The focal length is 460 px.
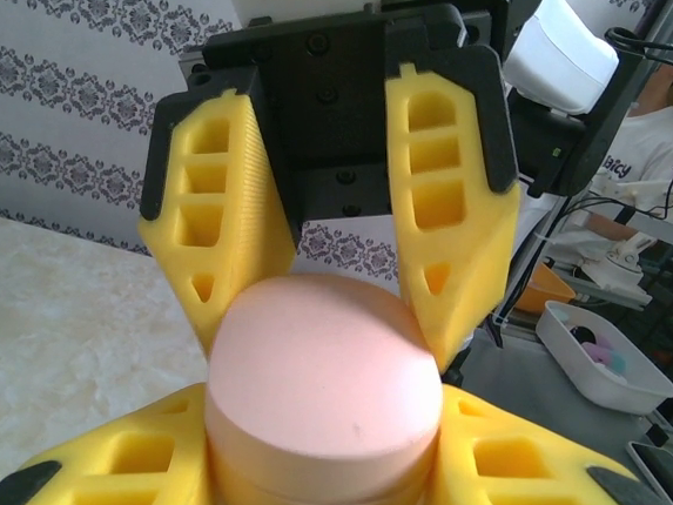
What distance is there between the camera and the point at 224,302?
0.314 feet

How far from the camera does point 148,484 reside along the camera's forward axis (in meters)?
0.060

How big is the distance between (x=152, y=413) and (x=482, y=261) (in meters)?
0.066

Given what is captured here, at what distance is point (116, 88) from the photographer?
68.9cm

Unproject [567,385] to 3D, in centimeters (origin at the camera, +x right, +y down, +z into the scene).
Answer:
(40.4, 23.3, 82.1)

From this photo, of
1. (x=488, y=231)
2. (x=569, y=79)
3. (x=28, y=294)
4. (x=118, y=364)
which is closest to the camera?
(x=488, y=231)

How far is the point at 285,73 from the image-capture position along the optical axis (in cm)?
13.2

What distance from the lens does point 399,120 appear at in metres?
0.104

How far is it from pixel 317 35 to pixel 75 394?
0.484 m

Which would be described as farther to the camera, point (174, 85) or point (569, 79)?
point (174, 85)

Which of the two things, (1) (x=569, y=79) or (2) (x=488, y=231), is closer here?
(2) (x=488, y=231)

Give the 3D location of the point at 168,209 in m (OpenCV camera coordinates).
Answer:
(-0.039, -0.010, 0.106)

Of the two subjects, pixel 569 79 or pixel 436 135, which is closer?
pixel 436 135

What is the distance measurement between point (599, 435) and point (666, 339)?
2.034 m

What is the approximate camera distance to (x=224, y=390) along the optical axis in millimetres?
71

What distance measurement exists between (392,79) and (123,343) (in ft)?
1.784

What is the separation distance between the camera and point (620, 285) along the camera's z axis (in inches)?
51.87

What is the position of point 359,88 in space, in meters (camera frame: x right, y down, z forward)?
(0.007, -0.048, 0.134)

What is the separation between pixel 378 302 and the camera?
0.307 feet

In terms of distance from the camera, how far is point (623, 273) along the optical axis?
1.334 meters

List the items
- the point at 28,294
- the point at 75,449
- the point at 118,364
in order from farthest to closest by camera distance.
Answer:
the point at 28,294
the point at 118,364
the point at 75,449

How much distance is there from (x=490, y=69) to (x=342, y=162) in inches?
2.34

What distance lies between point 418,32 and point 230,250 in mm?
71
